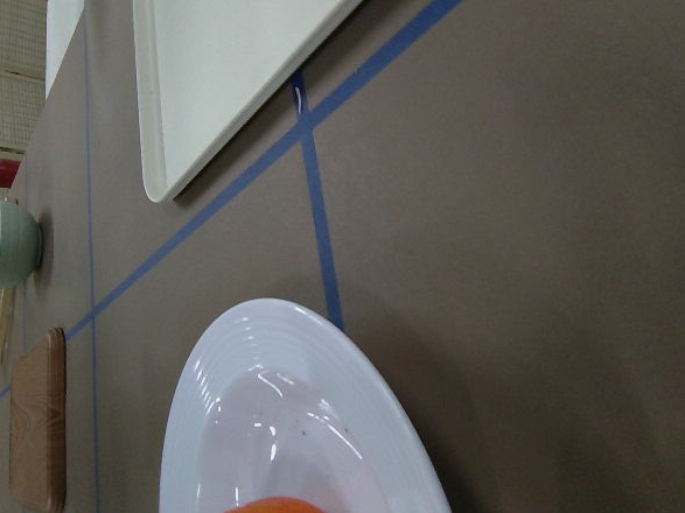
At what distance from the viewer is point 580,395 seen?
6.18 inches

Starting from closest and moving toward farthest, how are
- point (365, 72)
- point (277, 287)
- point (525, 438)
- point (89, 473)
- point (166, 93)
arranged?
point (525, 438), point (365, 72), point (277, 287), point (166, 93), point (89, 473)

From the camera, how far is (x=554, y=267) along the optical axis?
0.165m

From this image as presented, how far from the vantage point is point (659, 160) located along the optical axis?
14.3 cm

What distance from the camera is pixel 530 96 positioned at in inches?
6.86

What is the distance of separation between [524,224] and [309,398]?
0.367 ft

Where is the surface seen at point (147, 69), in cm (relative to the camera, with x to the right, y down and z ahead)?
(-16.1, -15.5, 44.5)

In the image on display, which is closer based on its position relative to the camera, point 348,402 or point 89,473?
point 348,402

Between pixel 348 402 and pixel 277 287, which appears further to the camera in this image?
pixel 277 287

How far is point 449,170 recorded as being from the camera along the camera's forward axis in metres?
0.200

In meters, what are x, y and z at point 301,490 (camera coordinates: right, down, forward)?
(-0.018, 0.102, 0.237)

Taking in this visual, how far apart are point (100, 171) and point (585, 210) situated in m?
0.530

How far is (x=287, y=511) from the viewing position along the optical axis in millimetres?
220

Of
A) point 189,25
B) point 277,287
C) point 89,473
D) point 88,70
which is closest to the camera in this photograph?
point 277,287

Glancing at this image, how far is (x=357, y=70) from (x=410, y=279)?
0.330ft

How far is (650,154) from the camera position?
0.145 meters

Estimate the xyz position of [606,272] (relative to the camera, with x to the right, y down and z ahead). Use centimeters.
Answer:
(7.5, 0.4, 15.3)

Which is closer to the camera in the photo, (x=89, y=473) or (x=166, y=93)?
(x=166, y=93)

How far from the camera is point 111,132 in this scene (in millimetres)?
544

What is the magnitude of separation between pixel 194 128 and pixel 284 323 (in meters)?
0.212

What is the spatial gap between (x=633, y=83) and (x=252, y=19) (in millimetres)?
235

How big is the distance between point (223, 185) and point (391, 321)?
17.3cm

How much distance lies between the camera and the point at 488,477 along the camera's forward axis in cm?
18.0
